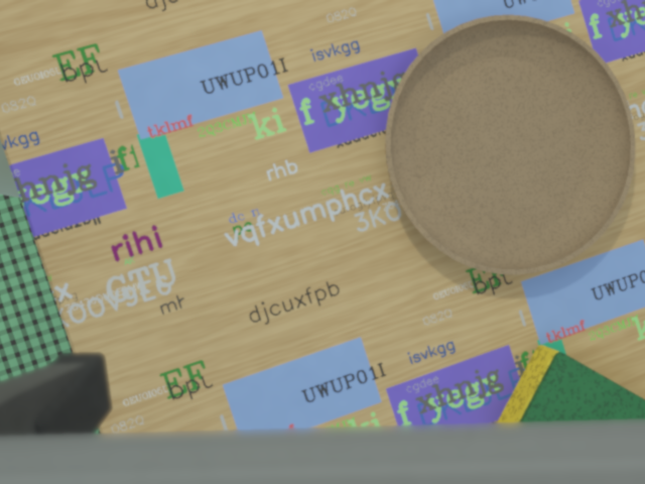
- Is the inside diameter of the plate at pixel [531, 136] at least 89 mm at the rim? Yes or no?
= Yes.
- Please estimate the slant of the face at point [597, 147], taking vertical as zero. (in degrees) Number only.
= 64
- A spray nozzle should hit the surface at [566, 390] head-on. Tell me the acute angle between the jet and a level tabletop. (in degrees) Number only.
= 90
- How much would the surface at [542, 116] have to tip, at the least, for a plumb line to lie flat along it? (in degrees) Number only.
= 90
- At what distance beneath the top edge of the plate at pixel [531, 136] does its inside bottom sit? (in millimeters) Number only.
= 17
